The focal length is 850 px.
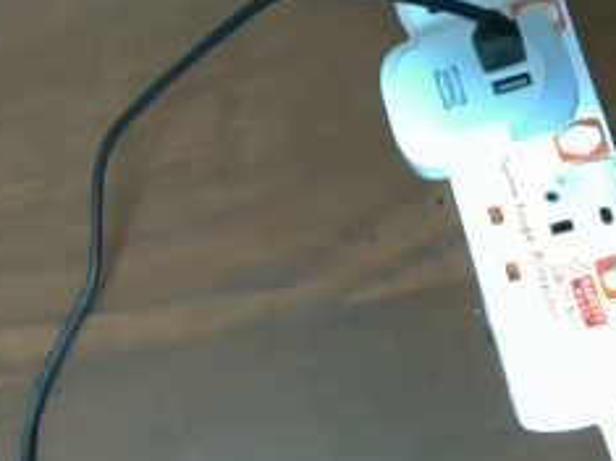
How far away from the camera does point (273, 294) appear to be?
0.363 m

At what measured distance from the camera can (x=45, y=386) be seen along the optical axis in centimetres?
37.3

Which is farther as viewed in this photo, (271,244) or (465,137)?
(271,244)

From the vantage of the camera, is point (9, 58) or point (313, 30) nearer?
point (313, 30)

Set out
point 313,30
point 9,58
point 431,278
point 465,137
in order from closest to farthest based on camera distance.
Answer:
1. point 465,137
2. point 431,278
3. point 313,30
4. point 9,58

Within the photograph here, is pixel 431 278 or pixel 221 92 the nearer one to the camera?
pixel 431 278

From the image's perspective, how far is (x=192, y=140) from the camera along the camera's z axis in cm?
38.1

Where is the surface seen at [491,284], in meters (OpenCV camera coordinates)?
(0.070, 0.020, 0.322)

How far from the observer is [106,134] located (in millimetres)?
388

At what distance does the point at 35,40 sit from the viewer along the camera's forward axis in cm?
40.4

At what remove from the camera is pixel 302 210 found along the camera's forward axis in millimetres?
366

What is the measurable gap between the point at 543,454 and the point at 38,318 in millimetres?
221

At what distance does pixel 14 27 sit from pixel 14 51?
0.012 metres

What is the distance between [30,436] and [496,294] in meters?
0.206

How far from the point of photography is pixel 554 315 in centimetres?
31.5

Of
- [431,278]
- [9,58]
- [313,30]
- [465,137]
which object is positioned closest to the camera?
[465,137]

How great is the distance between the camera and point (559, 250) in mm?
318

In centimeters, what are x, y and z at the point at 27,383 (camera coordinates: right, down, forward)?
(-12.1, 6.6, 37.7)

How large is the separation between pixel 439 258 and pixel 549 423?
0.079m

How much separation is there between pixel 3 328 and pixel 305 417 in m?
0.141

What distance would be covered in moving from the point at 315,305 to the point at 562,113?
0.128 m

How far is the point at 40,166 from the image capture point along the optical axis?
393mm

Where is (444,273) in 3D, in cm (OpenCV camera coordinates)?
(5.6, 1.7, 35.0)
